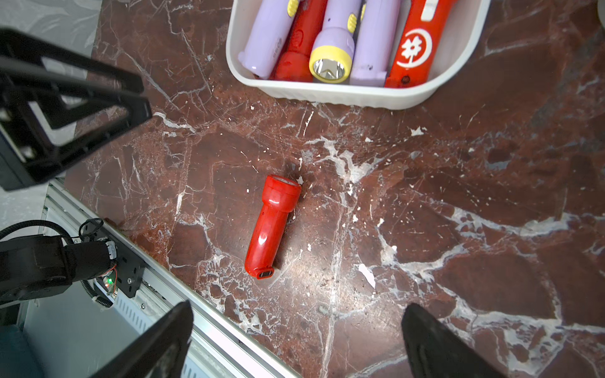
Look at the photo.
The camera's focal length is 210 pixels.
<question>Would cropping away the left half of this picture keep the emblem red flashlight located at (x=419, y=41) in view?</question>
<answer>Yes.</answer>
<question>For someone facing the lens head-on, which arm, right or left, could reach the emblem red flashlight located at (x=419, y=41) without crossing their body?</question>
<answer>Left.</answer>
